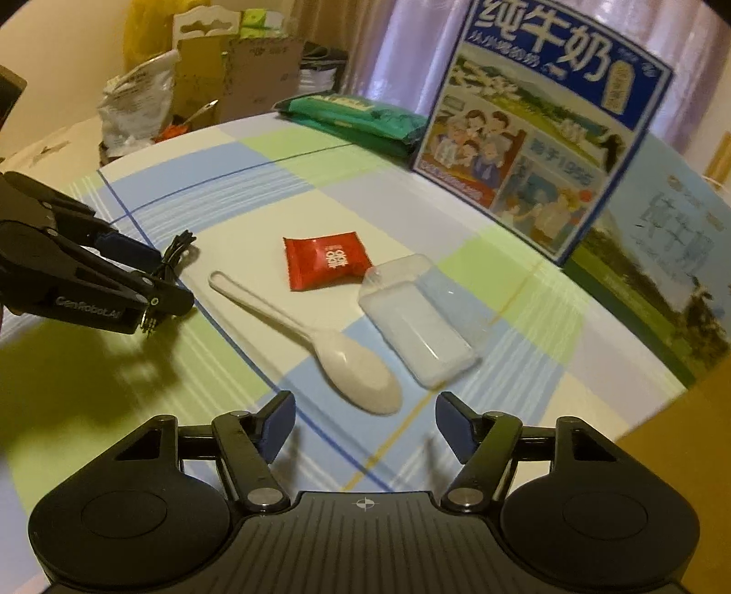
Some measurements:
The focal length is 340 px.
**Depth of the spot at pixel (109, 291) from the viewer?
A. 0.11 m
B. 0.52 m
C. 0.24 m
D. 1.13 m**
A. 0.11 m

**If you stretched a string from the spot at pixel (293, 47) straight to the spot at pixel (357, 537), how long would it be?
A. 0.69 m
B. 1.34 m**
B. 1.34 m

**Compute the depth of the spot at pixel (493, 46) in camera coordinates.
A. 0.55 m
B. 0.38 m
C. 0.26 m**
C. 0.26 m

